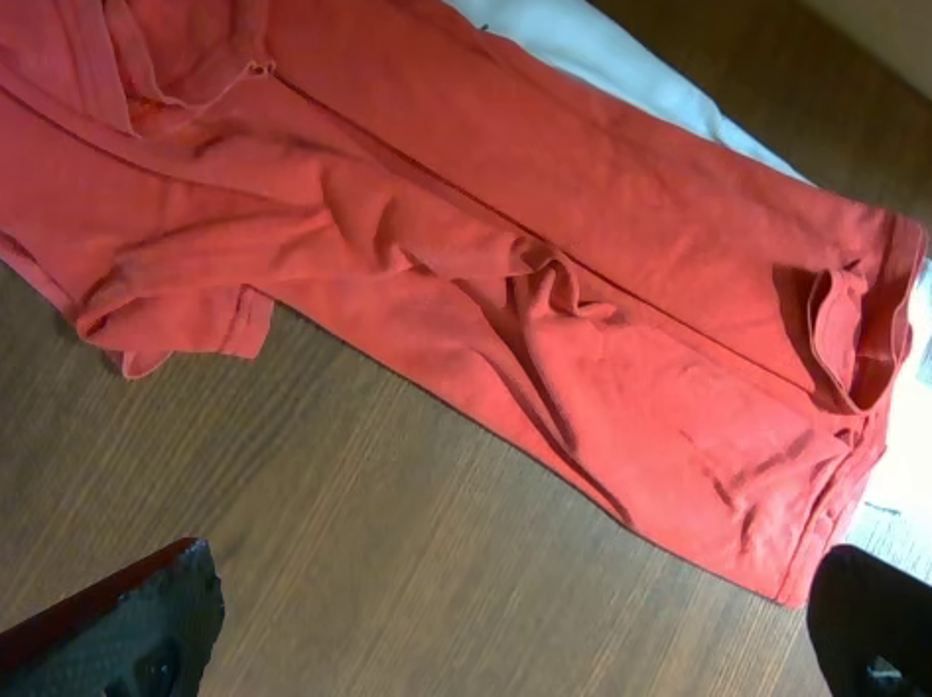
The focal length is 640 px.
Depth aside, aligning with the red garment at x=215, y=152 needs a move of 5 inches to the left and 1 inch up.
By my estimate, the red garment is 11 inches from the camera.
